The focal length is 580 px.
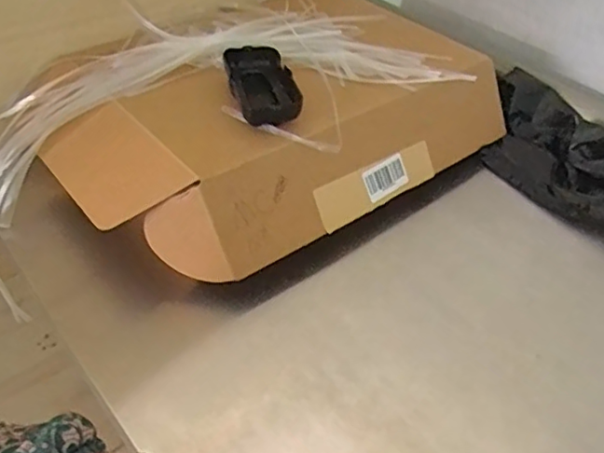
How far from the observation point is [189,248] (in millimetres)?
444

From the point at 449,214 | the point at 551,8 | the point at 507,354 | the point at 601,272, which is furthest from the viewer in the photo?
the point at 551,8

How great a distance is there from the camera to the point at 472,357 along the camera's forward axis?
436 mm

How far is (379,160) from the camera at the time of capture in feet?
1.715

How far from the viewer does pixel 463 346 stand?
0.443 meters

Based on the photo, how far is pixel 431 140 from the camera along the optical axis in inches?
21.75

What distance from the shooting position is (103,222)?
0.446 metres

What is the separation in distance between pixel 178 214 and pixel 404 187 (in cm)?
21.6

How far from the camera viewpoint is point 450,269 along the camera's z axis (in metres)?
0.501

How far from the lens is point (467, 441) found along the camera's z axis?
15.30 inches

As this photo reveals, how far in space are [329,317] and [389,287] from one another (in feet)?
0.202

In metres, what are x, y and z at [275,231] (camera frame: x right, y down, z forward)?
(-0.021, 0.004, 0.463)

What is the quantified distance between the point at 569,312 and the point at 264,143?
11.11 inches

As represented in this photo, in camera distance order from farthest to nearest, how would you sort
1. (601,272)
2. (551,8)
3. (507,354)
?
(551,8) > (601,272) > (507,354)

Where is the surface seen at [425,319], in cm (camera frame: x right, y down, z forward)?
(9.8, 7.3, 46.0)

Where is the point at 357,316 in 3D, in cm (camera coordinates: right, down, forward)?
(4.4, 7.1, 46.0)

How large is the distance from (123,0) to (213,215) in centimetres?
27.5

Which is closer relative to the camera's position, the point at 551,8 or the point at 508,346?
the point at 508,346

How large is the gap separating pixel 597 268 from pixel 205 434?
14.33 inches

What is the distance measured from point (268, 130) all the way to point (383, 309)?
17.3cm

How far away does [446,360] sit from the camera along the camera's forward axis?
0.434m

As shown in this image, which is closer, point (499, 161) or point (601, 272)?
point (601, 272)

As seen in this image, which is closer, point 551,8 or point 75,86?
point 75,86
